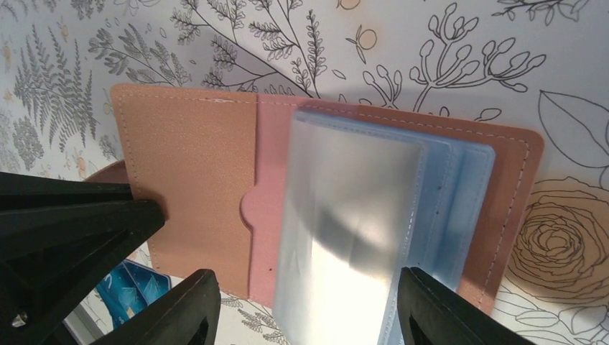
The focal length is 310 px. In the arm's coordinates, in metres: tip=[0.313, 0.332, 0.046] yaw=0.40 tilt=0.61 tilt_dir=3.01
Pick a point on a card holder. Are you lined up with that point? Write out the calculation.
Card holder: pixel (379, 179)
Going straight down, the gripper lands at: (333, 267)
Offset right in the picture ~ 0.017 m
Offset up in the picture ~ 0.032 m
Picture right, in the arm's axes = (cos(yaw), sin(yaw)) = (cos(0.40), sin(0.40)) = (0.921, 0.389)
Picture up, in the arm's axes = (-sin(yaw), cos(yaw)) = (-0.389, 0.921)
Move = offset right * picture right + offset up * picture up = 0.017 * (0.921, 0.389) + 0.032 * (-0.389, 0.921) = (0.003, 0.036) m
Target = tip + move = (0.313, 0.332) + (0.003, 0.036) = (0.316, 0.368) m
Length of the move = sqrt(0.003**2 + 0.036**2) = 0.036 m
Lined up (within 0.02 m)? 0.036 >= 0.02, so no
